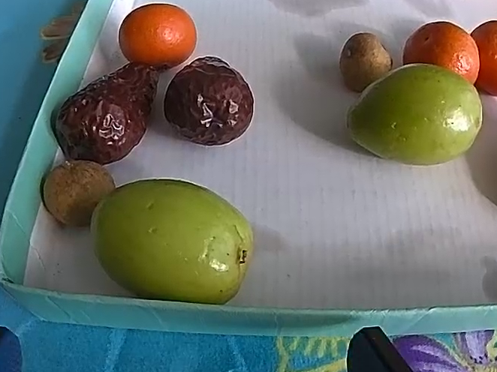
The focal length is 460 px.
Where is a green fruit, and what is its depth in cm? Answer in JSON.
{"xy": [164, 238], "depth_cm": 12.9}
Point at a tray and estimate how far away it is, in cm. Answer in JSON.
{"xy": [360, 238], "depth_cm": 15.6}
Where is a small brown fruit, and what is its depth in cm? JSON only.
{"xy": [364, 63], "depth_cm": 18.1}
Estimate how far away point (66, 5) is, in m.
0.285
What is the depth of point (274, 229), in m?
0.164
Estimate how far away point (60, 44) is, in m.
0.258
